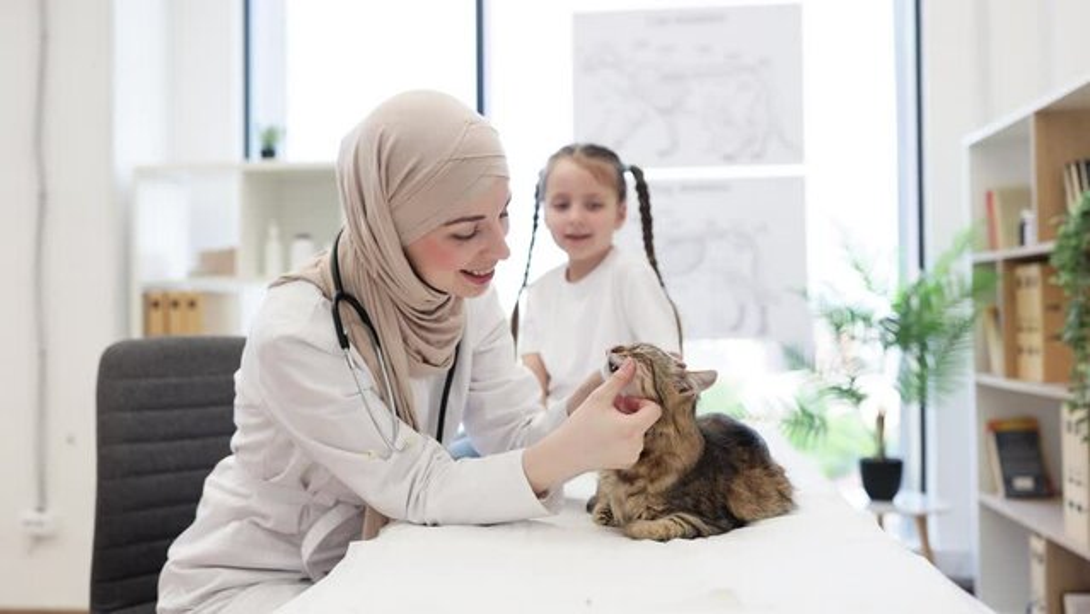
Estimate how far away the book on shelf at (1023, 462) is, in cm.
361.9
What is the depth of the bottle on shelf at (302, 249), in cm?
409.0
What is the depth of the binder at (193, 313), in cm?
405.9
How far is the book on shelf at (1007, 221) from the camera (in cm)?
366.6
